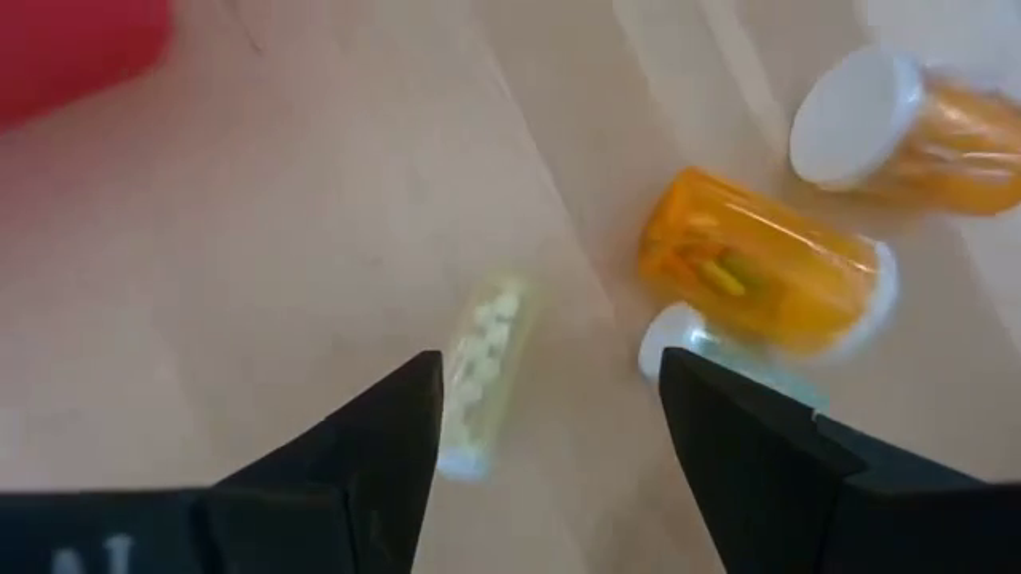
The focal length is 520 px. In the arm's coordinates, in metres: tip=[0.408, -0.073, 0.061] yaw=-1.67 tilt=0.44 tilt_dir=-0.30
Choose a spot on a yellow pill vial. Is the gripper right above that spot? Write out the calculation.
Yellow pill vial: pixel (476, 370)
Spot straight below the gripper: (523, 354)
Gap right in the image: about -0.017 m
Gap up in the image: about -0.006 m
Image right, in the arm's axes = (cos(yaw), sin(yaw)) = (cos(-1.67), sin(-1.67)) = (-0.099, -0.995)
Image up, in the arm's axes = (-sin(yaw), cos(yaw)) = (0.995, -0.099)
Move = gap right * image right + gap up * image up = -0.017 * (-0.099, -0.995) + (-0.006) * (0.995, -0.099) = (-0.004, 0.018) m
Goal = tip + move = (0.408, -0.073) + (-0.004, 0.018) = (0.404, -0.055) m
Distance to move = sqrt((-0.004)^2 + 0.018^2) = 0.018 m
Lined up (within 0.02 m)? 0.018 < 0.02, so yes
